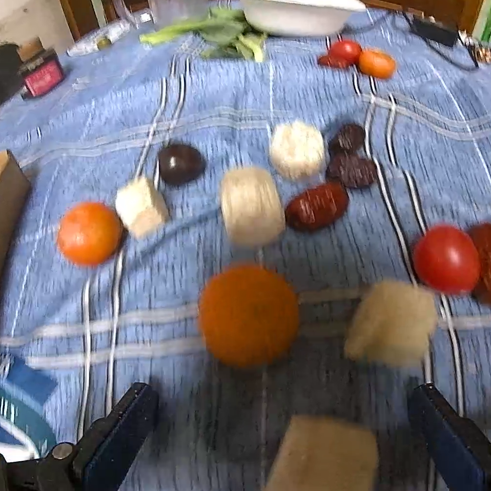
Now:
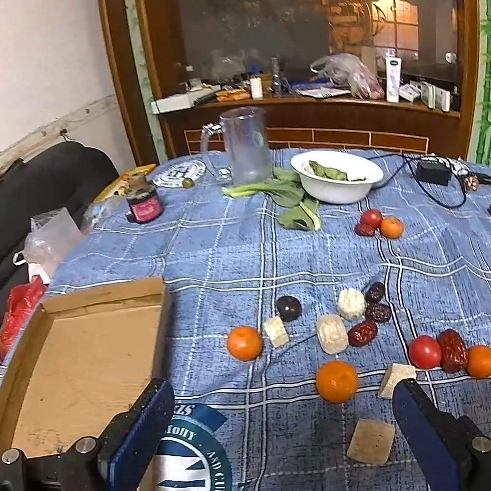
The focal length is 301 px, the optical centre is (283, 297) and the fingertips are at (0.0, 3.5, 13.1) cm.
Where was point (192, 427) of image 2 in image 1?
[11, 398]
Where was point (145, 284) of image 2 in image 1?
out of view
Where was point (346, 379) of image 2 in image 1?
[264, 314]
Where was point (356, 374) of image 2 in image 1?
[295, 299]
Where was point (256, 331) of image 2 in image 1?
[107, 209]
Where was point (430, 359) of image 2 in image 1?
[460, 276]
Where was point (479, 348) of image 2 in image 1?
out of view
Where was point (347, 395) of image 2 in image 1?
[265, 351]
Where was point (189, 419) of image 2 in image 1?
[7, 384]
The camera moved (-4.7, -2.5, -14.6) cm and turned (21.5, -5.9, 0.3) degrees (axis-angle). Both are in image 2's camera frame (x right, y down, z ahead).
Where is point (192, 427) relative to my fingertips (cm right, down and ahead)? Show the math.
Same point in image 1: (11, 398)
Lens distortion: too large to triangulate
Estimated depth: about 22.8 cm
Right of the camera: about -7.7 cm
Down from the camera: about 10.9 cm
From the fingertips = (right, down, depth) - fingertips = (-7.7, 10.9, 22.8) - (0.0, 3.5, 13.1) = (-7.7, 7.4, 9.7) cm
Between the fingers? no
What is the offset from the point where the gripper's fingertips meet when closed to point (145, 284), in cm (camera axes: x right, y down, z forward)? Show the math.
Same point in image 1: out of view, so can't triangulate
Estimated depth: about 32.2 cm
Right of the camera: about -16.0 cm
Down from the camera: about -1.5 cm
From the fingertips = (right, down, depth) - fingertips = (-16.0, -1.5, 32.2) - (0.0, 3.5, 13.1) = (-16.0, -5.0, 19.1) cm
Between the fingers? no
